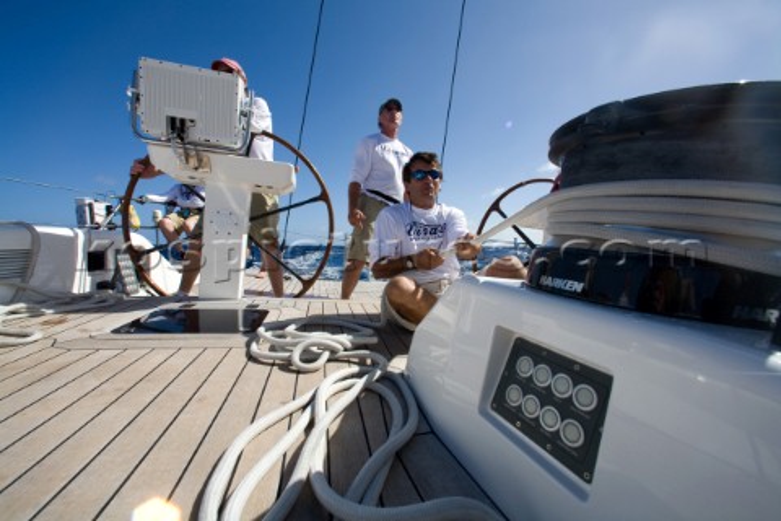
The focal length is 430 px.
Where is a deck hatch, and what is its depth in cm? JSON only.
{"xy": [197, 321], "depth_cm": 229.1}
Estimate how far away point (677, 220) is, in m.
1.04
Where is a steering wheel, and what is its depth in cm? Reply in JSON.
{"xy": [285, 266], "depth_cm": 312.9}
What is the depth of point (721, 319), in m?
0.97
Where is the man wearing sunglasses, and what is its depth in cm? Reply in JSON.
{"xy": [373, 188], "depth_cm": 337.2}
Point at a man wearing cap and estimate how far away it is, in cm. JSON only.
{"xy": [257, 199], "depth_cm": 324.0}
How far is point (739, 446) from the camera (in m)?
0.85
